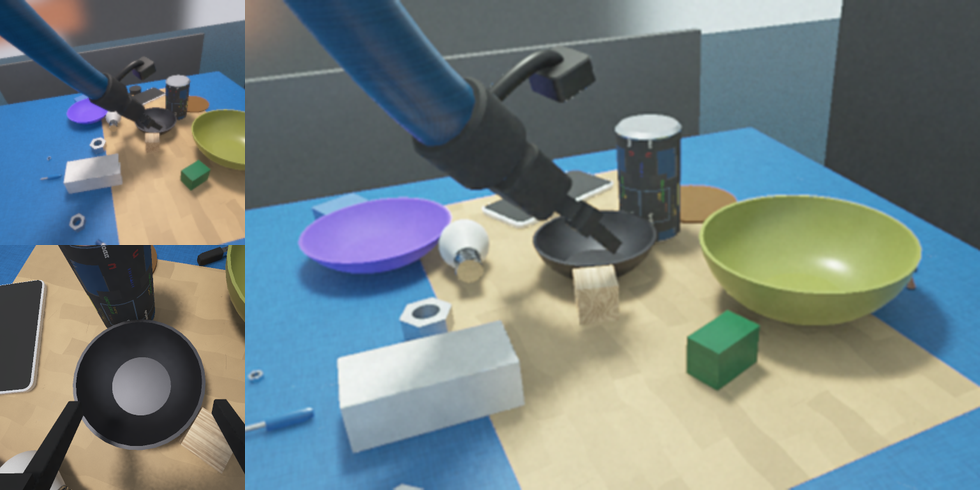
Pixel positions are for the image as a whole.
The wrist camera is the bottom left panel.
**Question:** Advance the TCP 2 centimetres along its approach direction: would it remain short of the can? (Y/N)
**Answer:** Y.

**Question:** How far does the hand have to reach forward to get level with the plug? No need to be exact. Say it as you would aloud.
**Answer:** Sixteen centimetres.

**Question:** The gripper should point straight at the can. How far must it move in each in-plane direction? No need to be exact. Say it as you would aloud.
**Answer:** Two centimetres left / eight centimetres up.

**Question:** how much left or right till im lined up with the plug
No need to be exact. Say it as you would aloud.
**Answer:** Nine centimetres right.

